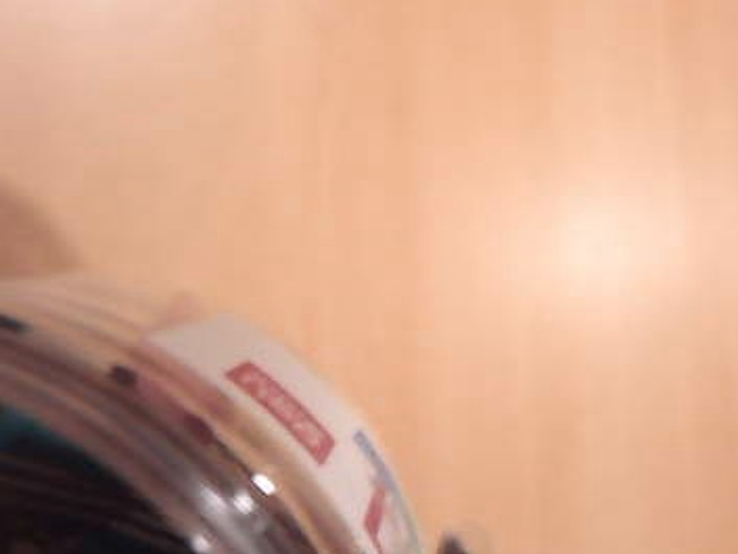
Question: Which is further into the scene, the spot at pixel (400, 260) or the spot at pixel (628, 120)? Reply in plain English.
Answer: The spot at pixel (628, 120) is further away.

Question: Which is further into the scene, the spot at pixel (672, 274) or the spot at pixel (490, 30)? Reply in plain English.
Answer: The spot at pixel (672, 274) is further away.

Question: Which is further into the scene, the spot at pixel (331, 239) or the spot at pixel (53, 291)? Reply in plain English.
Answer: The spot at pixel (331, 239) is further away.

